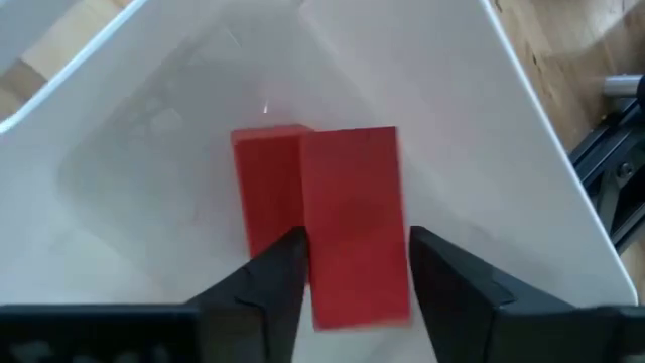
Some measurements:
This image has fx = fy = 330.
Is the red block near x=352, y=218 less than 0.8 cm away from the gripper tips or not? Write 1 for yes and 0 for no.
0
